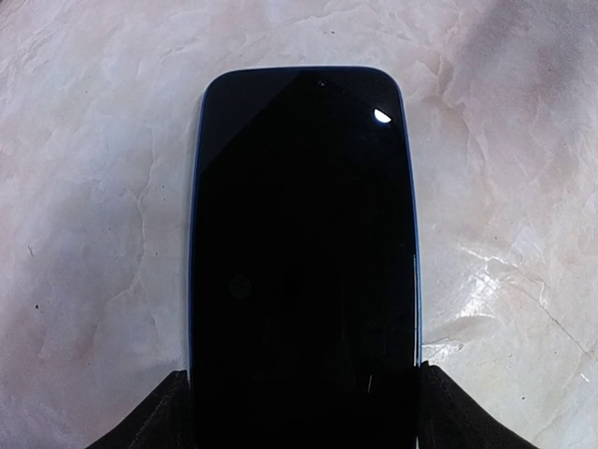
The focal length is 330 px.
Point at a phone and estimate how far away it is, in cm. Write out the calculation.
Location: (304, 301)
Endpoints: (190, 258), (417, 258)
Apparent size = 417 - 190 = 227 px
Real size ~ 7.1 cm
Depth = focal length * real size / apparent size = 330 * 7.1 / 227 = 10.3 cm
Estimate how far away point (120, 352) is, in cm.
9.9
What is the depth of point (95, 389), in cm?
9.6
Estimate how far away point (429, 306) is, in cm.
10.3
